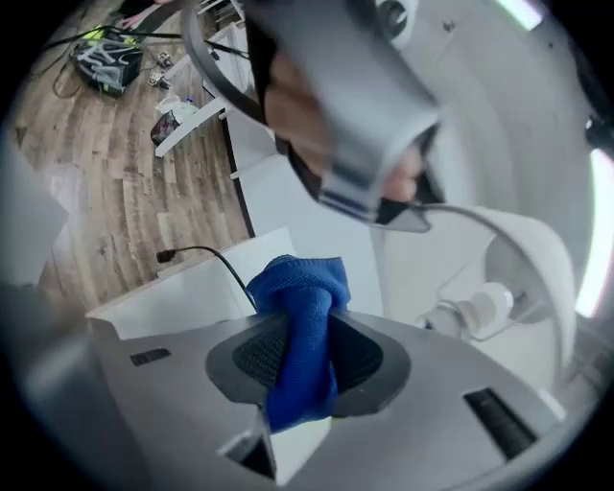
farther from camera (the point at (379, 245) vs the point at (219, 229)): the point at (379, 245)
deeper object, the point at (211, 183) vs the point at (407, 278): the point at (407, 278)
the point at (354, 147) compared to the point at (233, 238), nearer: the point at (354, 147)
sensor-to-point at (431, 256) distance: 4.3ft
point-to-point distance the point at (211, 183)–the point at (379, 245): 6.0ft
